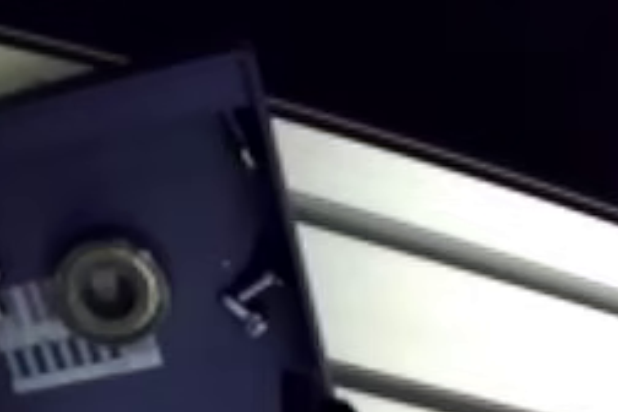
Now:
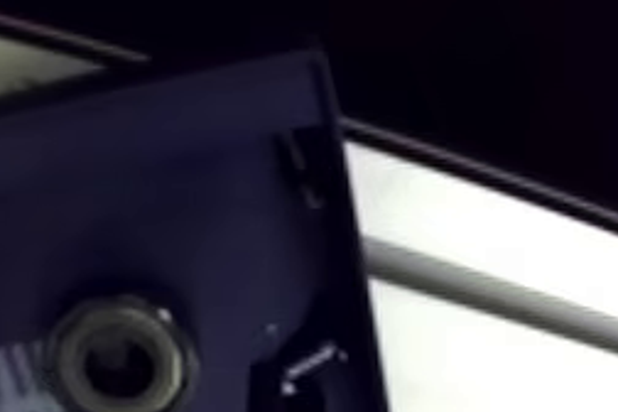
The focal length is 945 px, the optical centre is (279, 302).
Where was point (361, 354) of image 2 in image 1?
[292, 280]
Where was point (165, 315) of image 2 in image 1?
[145, 254]
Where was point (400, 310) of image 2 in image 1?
[335, 251]
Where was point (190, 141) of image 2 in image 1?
[154, 121]
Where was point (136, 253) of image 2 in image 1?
[122, 209]
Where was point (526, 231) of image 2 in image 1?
[427, 185]
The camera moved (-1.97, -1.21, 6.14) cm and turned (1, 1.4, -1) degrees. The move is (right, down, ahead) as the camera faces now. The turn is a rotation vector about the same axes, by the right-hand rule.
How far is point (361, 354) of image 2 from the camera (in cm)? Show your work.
Same point in image 1: (292, 280)
Lens distortion: small
Without the rotation = (292, 280) rotated by (-1, -1.4, 1) degrees = (269, 297)
Parallax in x = 269 - 361 = -92 px
Pixels from centre = 269 - 279 = -10 px
Depth = (focal length * move right - pixels from centre * move ahead) / parallax = (945 * (-1.97) - (-10) * 6.14) / (-92) = (-1861.65 - (-61.4)) / (-92) = -1800.25 / (-92) = 19.6 cm
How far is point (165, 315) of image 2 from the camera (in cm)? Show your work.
Same point in image 1: (145, 254)
Lens distortion: small
Without the rotation = (145, 254) rotated by (-1, -1.4, 1) degrees = (122, 268)
Parallax in y = 268 - 315 = -47 px
Pixels from centre = 268 - 302 = -34 px
Depth = (focal length * move down - pixels from centre * move ahead) / parallax = (945 * (-1.21) - (-34) * 6.14) / (-47) = (-1143.45 - (-208.76)) / (-47) = -934.69 / (-47) = 19.9 cm
